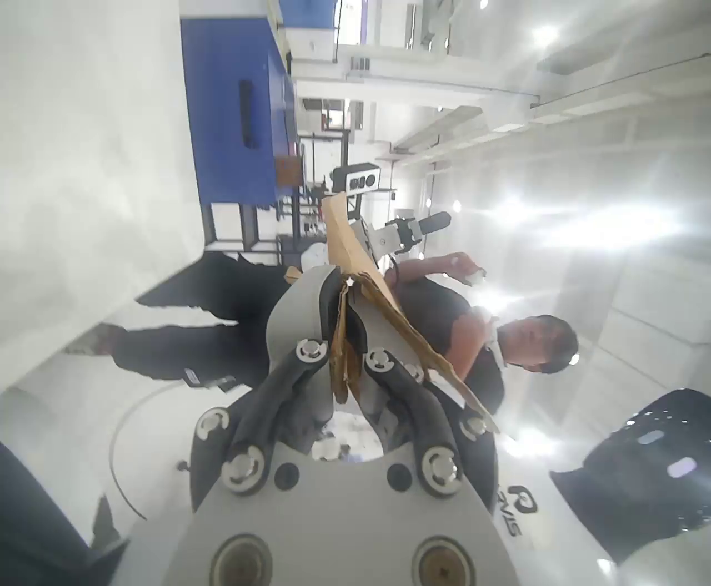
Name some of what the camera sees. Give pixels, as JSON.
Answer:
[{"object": "cardboard", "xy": [362, 277]}]

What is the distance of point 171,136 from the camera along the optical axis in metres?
0.465

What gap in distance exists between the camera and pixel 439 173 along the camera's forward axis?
22.740 ft

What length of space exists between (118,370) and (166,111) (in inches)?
48.70

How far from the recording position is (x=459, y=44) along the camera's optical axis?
16.633ft

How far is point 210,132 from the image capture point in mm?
587

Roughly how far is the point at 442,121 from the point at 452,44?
150.6 cm

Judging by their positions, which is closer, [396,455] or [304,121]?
[396,455]

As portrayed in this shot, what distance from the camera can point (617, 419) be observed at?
3715 mm

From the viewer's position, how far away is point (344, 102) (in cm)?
603.3

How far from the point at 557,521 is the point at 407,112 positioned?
791.1 centimetres

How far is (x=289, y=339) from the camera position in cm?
11.1

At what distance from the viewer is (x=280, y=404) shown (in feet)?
0.244

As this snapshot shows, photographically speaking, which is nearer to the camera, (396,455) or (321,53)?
(396,455)

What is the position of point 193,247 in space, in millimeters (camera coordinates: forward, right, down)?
(557, -322, -96)

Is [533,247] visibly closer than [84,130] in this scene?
No

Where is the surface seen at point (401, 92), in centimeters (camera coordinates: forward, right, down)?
(531.1, 116.4, -411.9)

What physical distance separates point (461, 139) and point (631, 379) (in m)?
5.559
